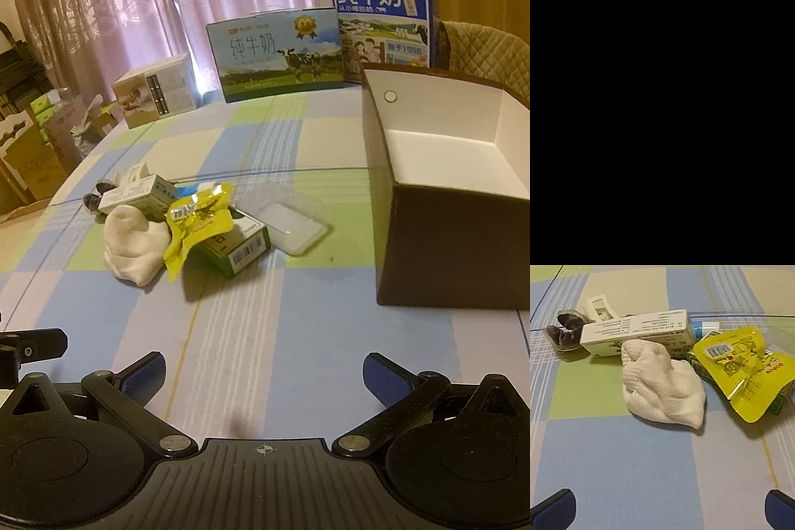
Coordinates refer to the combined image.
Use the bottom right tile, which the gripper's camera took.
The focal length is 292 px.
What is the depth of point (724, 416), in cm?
29.2
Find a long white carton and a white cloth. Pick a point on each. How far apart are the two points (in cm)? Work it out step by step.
Long white carton: pixel (636, 330), depth ~ 29.6 cm
White cloth: pixel (663, 384), depth ~ 25.7 cm
Difference across the image ~ 7.1 cm
Depth difference = 29.6 - 25.7 = 3.9 cm
Straight-line distance = sqrt(difference across the image**2 + depth difference**2) = sqrt(7.1**2 + 3.9**2) = 8.1 cm
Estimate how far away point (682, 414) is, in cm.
26.4
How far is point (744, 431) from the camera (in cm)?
28.2
